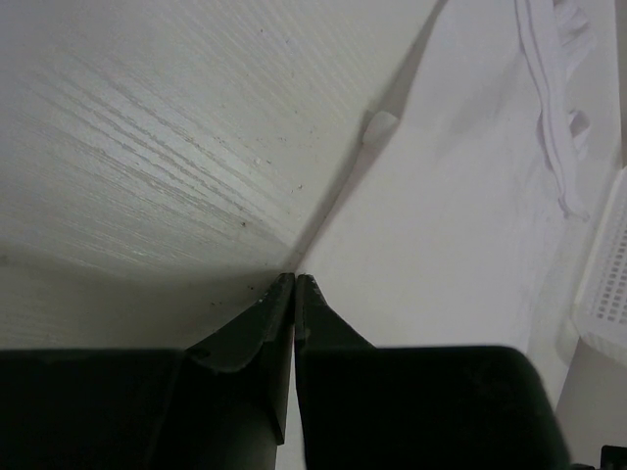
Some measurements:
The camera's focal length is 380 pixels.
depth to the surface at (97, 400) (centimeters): 3.1
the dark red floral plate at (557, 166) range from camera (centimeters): Not in this picture.
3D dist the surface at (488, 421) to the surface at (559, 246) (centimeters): 50.3
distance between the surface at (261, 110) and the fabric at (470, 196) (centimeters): 17.2
